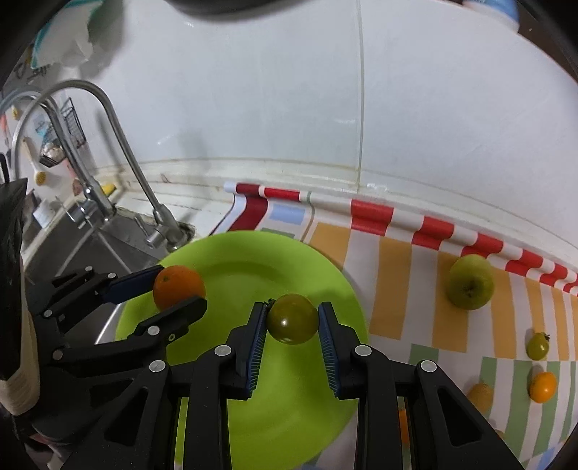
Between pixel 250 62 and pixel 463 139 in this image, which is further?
pixel 250 62

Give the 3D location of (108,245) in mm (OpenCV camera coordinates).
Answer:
(-340, -7, 309)

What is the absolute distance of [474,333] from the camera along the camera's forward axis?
14.0 centimetres

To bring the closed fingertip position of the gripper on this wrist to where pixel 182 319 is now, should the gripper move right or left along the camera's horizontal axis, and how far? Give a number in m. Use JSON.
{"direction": "left", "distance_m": 0.069}

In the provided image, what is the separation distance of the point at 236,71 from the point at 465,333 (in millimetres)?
327

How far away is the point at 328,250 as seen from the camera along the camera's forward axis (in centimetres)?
22.2

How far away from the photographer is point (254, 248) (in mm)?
212

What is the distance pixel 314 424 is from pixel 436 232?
19.6cm

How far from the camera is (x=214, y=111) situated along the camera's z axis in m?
0.211

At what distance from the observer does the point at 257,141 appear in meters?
0.226

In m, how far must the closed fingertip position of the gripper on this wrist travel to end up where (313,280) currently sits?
0.058

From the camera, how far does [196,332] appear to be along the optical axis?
169 millimetres

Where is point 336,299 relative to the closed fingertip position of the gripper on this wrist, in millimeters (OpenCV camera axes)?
(33, 3, 38)

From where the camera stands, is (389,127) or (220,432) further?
(389,127)

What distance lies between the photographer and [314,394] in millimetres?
126

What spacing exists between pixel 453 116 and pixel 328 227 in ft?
0.570

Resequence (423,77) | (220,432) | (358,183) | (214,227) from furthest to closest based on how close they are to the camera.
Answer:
(214,227)
(358,183)
(423,77)
(220,432)

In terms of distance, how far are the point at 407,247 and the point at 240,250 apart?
0.563 feet

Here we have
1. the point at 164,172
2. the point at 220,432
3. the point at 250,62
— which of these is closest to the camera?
the point at 220,432

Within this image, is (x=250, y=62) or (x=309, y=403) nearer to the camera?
(x=309, y=403)

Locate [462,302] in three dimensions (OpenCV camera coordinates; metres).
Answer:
(0.148, 0.047, 0.148)

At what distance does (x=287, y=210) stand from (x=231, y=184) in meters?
0.076

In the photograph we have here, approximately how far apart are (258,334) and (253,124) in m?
0.210

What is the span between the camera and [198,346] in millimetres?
161

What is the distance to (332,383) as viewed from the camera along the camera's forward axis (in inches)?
2.77

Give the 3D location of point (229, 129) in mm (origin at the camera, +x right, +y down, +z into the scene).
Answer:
(-72, -138, 224)

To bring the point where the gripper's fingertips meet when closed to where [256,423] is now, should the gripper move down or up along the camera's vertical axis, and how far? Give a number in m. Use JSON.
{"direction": "down", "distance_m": 0.083}
